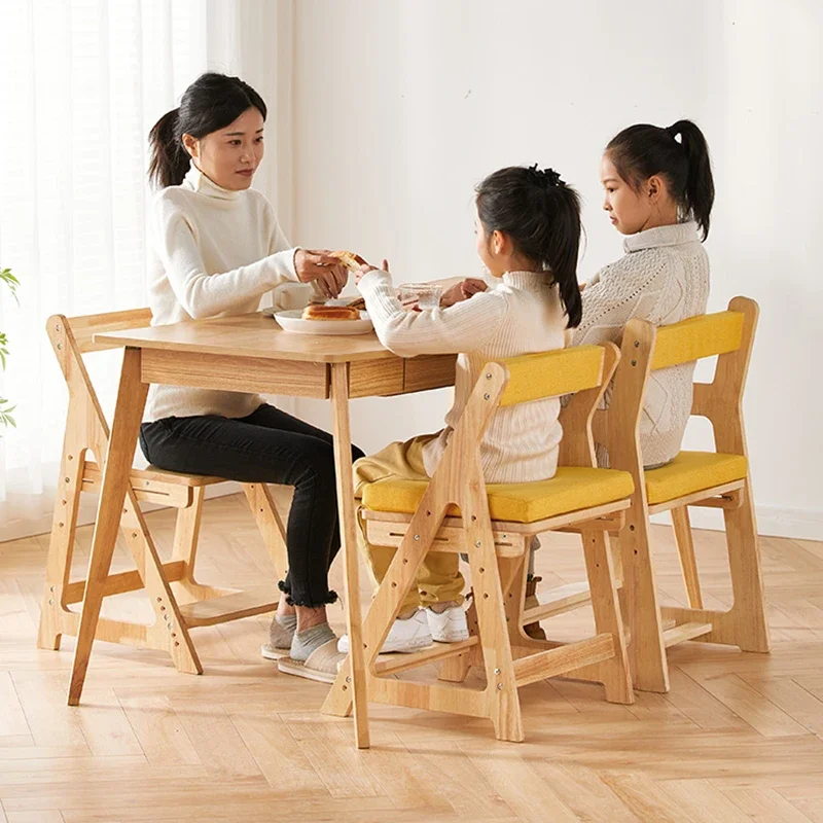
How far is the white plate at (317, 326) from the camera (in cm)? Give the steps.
Endpoints: (274, 320), (371, 322)
True span ~ 18.1 cm
Span in the image = sqrt((371 - 274)**2 + (322 - 320)**2) = 97 px
Focal length ~ 2510 px
Depth = focal length * true span / span in the image = 2510 * 18.1 / 97 = 468.4 cm
